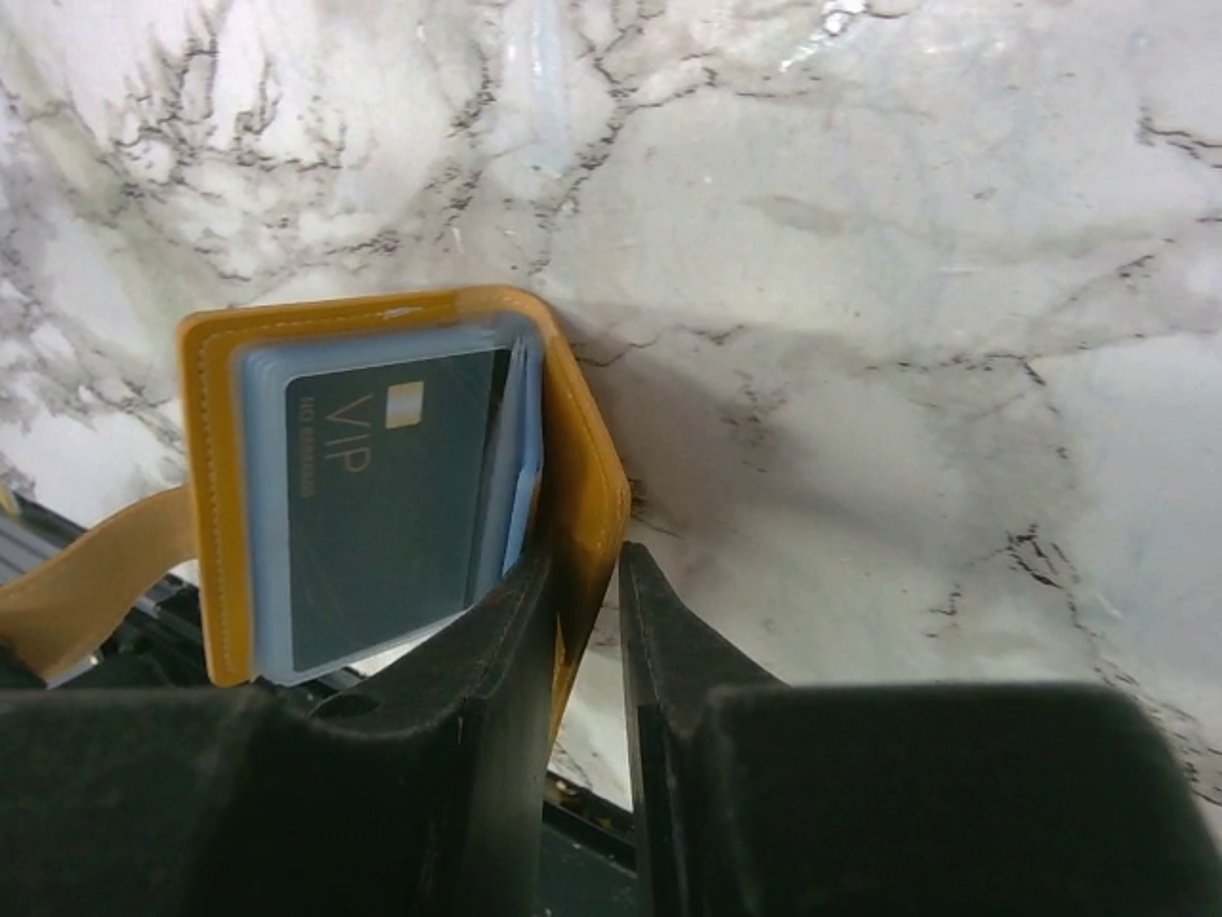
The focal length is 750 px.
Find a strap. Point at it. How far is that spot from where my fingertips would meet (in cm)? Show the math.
Where the fingertips would meet: pixel (585, 562), depth ≈ 14.9 cm
Strap: pixel (69, 602), depth ≈ 13.9 cm
Ahead = object depth - fingertip depth = 13.9 - 14.9 = -1.0 cm
Right of the fingertips ≈ -9.7 cm
Down from the fingertips ≈ 0.7 cm
Distance = sqrt(ahead^2 + right^2 + down^2) = sqrt((-1.0)^2 + (-9.7)^2 + 0.7^2) = 9.8 cm
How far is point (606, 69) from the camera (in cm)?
15.1
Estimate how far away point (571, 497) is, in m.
0.158
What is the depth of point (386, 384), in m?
0.153
